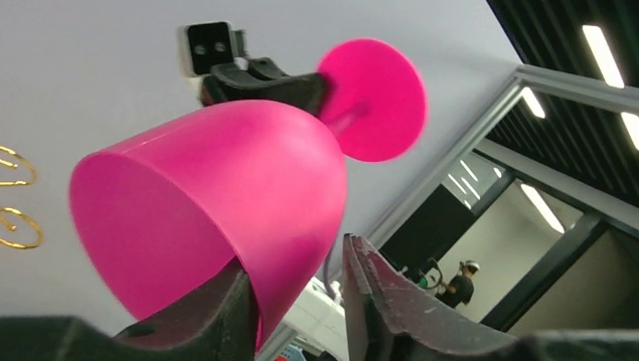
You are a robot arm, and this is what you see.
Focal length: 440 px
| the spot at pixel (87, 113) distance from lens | 23.9 in |
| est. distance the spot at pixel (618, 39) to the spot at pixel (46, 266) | 107.4 in |
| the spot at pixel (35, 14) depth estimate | 21.3 in |
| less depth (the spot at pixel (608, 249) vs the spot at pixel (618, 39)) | the spot at pixel (618, 39) |
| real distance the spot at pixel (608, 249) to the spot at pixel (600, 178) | 23.6 in |
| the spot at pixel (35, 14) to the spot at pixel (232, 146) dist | 22.2 in |
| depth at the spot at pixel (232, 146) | 5.2 in |
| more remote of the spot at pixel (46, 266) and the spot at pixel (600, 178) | the spot at pixel (600, 178) |
